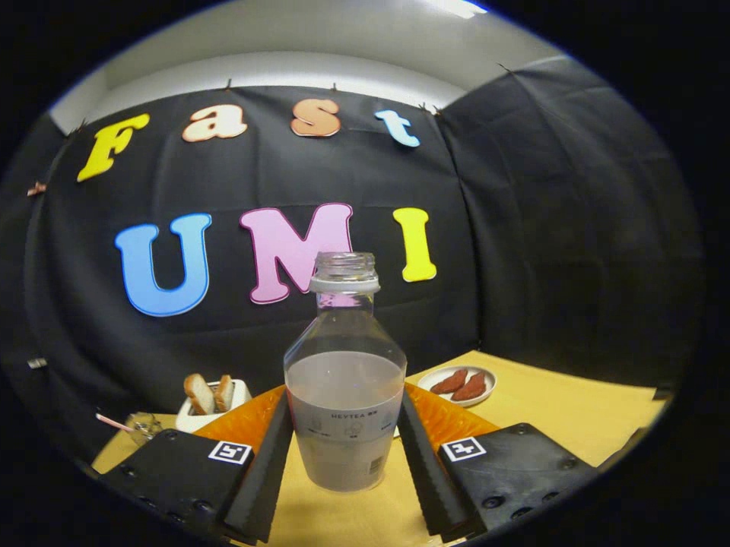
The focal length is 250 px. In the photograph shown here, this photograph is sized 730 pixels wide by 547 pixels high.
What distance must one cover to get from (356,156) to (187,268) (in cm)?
69.9

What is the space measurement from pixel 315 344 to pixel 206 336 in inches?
23.03

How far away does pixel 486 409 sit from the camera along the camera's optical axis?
1.331 feet

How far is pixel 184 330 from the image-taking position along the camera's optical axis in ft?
1.629

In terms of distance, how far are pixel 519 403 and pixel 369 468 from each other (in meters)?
0.478

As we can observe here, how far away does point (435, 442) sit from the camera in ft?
0.235

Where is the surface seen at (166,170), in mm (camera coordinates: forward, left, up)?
(501, 576, 364)

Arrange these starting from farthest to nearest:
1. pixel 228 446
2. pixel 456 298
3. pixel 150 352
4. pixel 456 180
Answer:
pixel 456 180
pixel 456 298
pixel 150 352
pixel 228 446

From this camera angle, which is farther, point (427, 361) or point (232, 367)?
point (427, 361)

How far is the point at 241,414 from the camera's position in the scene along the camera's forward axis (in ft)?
0.292

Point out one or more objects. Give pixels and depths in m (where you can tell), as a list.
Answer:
- yellow worktop [585,418]
- white square dish [189,418]: 0.236 m
- small white plate [490,376]: 0.514 m
- bottle [345,380]: 0.093 m

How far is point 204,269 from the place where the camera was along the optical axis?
544 mm

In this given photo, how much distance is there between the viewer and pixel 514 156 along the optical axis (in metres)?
0.835

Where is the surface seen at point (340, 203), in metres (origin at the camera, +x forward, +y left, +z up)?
(0.753, 0.075, 0.251)

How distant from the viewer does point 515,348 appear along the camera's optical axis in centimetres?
91.4

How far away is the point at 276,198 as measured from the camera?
658mm

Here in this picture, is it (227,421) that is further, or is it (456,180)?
(456,180)

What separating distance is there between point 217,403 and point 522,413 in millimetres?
559
